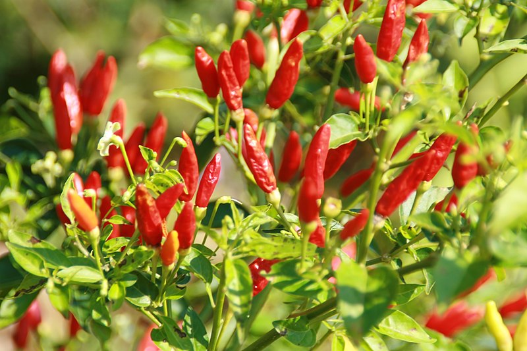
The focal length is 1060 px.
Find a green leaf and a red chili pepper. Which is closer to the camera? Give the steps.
Green leaf: at (403, 328), depth ≈ 36.3 cm
Red chili pepper: at (64, 99), depth ≈ 45.7 cm
Depths: 36.3 < 45.7
Closer: green leaf
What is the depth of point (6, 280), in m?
0.42
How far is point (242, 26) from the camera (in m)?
0.45
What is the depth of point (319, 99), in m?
0.48
